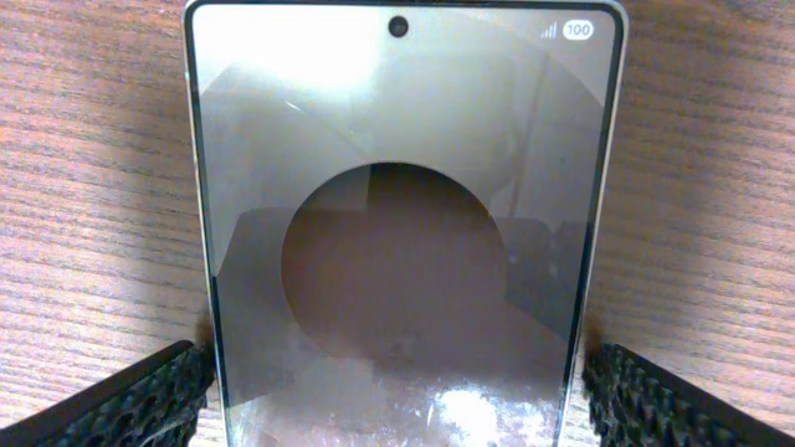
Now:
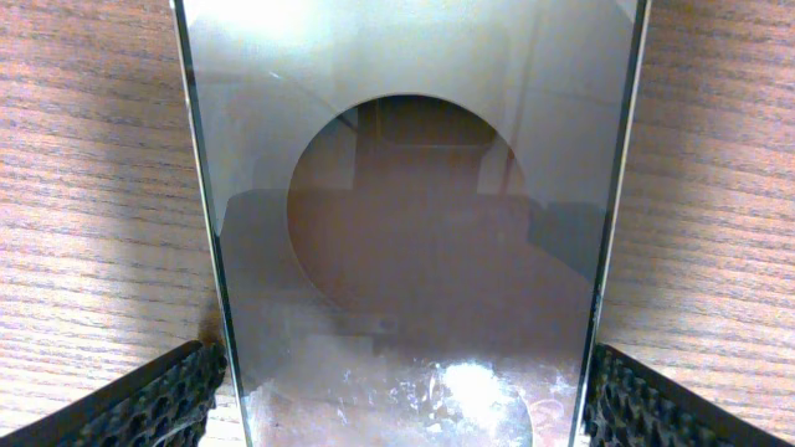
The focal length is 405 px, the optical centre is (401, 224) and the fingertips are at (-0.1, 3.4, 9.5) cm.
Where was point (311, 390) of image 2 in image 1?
[301, 409]
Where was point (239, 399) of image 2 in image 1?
[226, 414]
